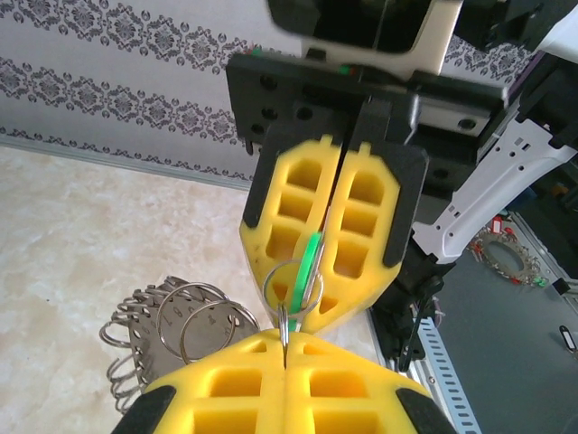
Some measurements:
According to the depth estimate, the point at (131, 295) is forty-seven centimetres from the camera.
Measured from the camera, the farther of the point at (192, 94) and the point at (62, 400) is the point at (192, 94).
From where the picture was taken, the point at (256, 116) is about fifteen centimetres away.
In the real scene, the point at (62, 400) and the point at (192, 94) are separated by fifty centimetres, point to point.
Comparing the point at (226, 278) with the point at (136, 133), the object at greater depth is the point at (136, 133).
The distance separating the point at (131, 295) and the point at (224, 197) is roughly twenty-five centimetres.
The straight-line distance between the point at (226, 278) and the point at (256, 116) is forty-one centimetres.
